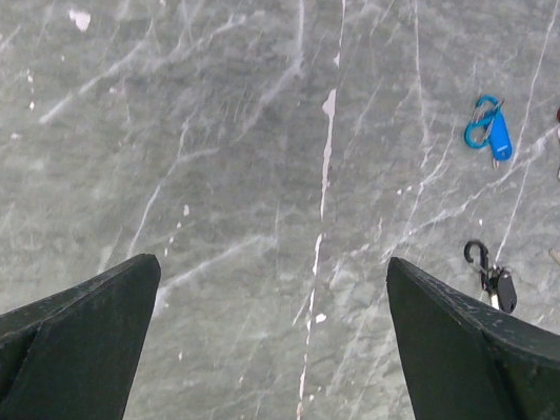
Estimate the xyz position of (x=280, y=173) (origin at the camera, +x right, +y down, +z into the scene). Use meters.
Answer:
(0.001, -0.027, 0.304)

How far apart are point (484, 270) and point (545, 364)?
336mm

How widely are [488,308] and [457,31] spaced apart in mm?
342

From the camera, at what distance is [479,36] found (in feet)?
1.23

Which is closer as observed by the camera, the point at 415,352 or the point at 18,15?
the point at 415,352

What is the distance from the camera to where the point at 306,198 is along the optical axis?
312 mm

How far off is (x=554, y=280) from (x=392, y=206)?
0.21 metres

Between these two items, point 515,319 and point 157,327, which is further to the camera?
point 157,327

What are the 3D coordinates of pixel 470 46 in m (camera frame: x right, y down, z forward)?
(0.173, -0.149, 0.371)

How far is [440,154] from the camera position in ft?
1.17

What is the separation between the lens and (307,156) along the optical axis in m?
0.31

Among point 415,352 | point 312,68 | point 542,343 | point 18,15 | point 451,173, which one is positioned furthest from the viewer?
point 451,173

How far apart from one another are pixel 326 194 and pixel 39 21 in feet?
0.72

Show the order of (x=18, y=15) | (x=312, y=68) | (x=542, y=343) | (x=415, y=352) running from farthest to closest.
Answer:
(x=312, y=68) > (x=18, y=15) > (x=415, y=352) > (x=542, y=343)

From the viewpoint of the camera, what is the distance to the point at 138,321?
0.454 feet

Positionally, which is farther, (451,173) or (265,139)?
(451,173)

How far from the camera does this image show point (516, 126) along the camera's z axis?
0.39 meters

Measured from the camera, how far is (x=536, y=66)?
40.1cm

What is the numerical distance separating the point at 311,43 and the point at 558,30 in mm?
284

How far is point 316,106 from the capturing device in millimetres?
316

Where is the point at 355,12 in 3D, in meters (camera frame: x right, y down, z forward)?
(0.060, -0.159, 0.330)

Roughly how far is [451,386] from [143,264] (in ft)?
0.34

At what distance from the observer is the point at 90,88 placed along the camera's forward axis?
261 millimetres
